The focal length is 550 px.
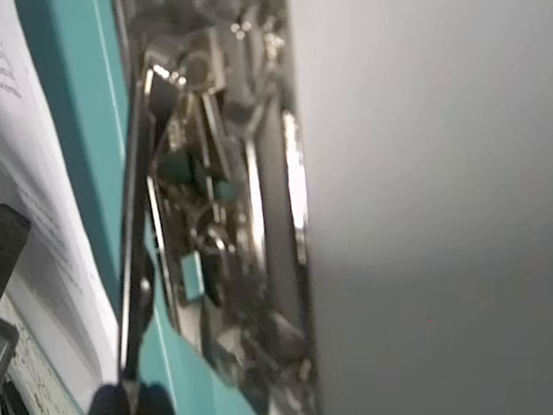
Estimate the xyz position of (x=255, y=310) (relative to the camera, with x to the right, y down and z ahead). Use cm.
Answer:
(-0.4, 1.4, 8.9)

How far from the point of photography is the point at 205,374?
114mm

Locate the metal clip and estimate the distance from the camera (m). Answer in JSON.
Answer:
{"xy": [228, 130], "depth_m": 0.075}

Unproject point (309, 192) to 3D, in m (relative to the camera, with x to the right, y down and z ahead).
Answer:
(0.003, -0.002, 0.069)

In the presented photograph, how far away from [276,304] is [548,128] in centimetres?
4.7

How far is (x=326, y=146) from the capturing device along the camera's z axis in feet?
0.208

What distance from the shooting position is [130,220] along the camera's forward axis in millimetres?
88

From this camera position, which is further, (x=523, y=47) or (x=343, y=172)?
(x=343, y=172)

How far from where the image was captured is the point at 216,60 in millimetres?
70

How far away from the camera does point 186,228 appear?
9.2cm

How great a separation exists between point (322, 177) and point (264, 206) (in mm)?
12

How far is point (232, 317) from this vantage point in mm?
95

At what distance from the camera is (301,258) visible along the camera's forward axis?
3.00 inches

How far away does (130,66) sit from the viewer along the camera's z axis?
78mm

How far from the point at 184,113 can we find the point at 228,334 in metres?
0.038
